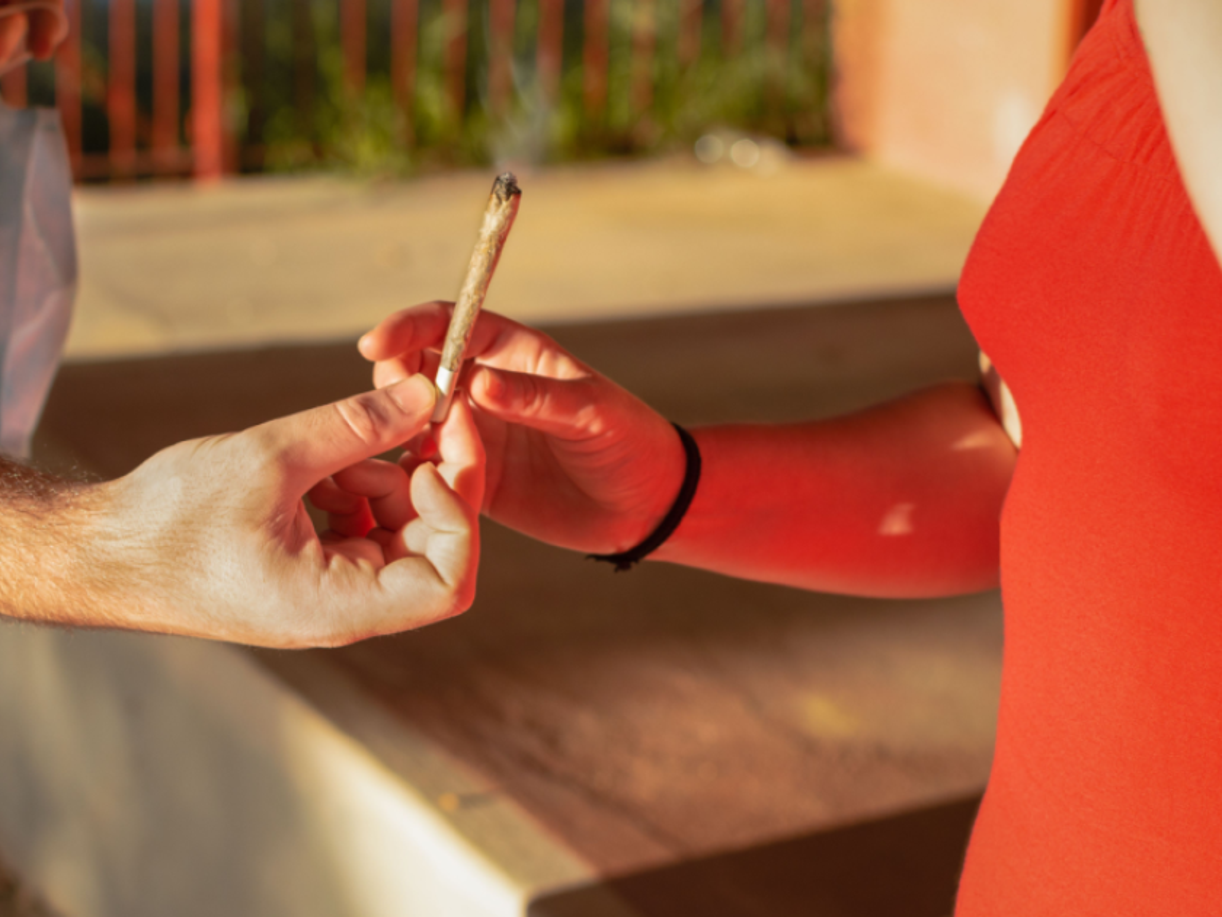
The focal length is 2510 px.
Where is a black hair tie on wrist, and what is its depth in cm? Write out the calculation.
Pixel: (669, 514)
Endpoints: (620, 571), (699, 447)
Span in pixels = √((699 - 620)² + (571 - 447)²) = 147 px
Real span ≈ 5.8 cm
Distance from the camera = focal length · real span / span in pixels = 2510 · 5.8 / 147 = 99.0 cm
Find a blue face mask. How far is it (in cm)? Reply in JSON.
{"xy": [0, 271], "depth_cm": 120.9}
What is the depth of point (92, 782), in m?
1.602
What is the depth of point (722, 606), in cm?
157.3
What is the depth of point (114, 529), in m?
0.837
